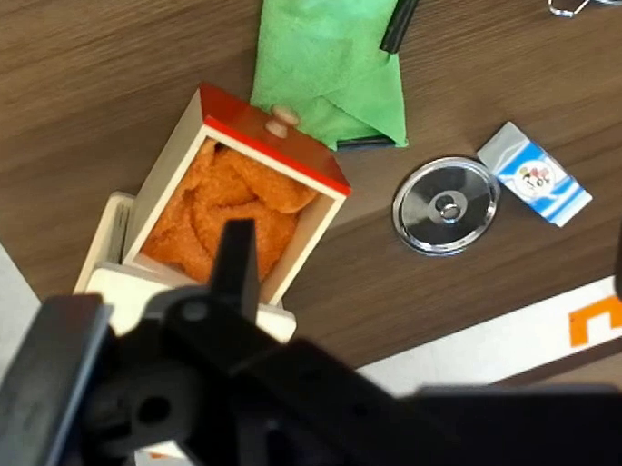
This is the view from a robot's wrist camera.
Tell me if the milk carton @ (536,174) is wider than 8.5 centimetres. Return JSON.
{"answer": false}
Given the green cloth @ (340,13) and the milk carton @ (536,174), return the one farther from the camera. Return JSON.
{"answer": "milk carton"}
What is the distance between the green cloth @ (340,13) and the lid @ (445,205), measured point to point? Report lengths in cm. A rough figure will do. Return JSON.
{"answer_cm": 21}
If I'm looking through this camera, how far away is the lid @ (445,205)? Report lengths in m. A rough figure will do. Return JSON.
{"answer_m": 0.60}
